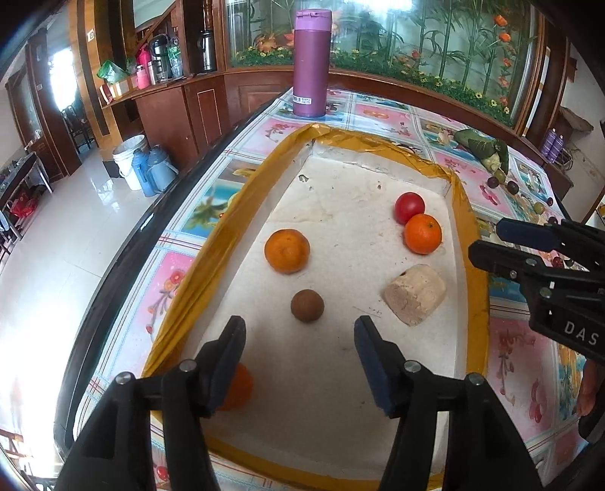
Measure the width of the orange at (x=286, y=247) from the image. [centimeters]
Around 3.1 centimeters
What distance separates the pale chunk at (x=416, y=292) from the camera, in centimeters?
Around 13.2 centimeters
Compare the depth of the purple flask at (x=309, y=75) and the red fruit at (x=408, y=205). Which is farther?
The purple flask
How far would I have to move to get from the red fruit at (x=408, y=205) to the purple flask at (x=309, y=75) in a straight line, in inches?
Around 11.9 inches
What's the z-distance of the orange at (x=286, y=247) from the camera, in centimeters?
Around 15.7 centimeters
